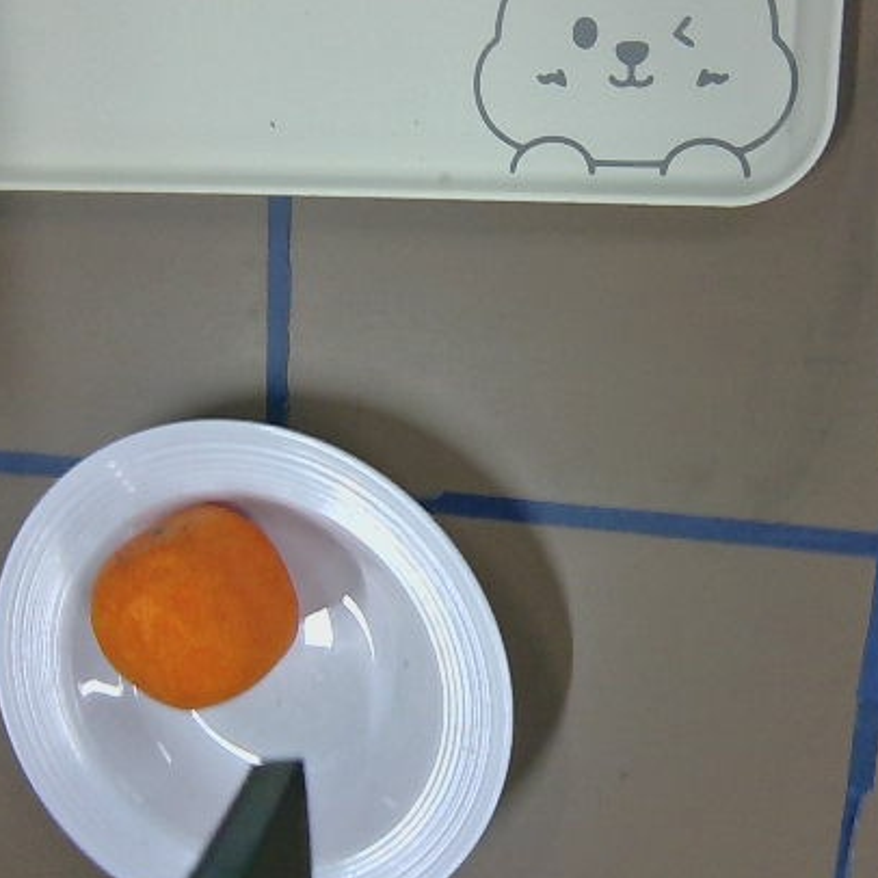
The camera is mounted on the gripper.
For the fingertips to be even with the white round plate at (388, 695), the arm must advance 25 centimeters.
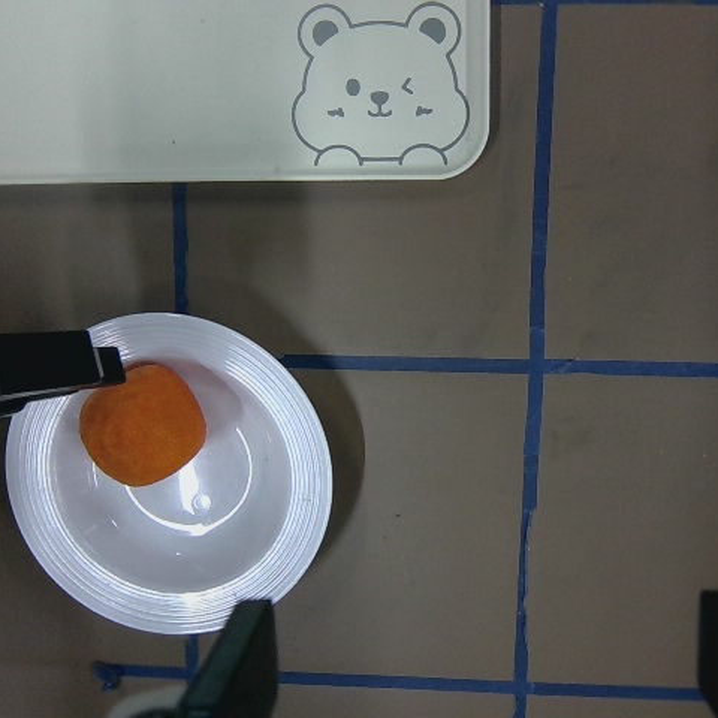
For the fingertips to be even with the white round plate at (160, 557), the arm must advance 32 centimeters.
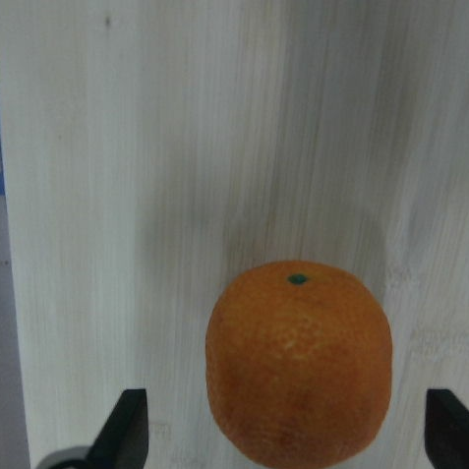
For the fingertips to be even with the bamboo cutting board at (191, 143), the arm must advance 4 centimeters.
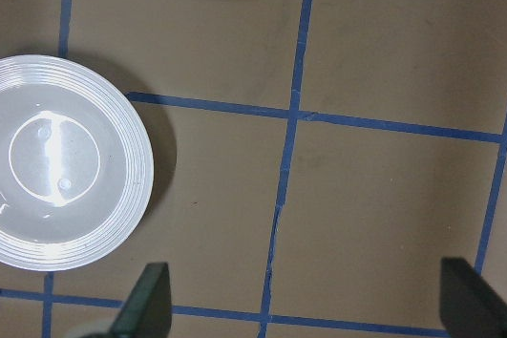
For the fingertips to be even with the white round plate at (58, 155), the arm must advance 31 centimeters.
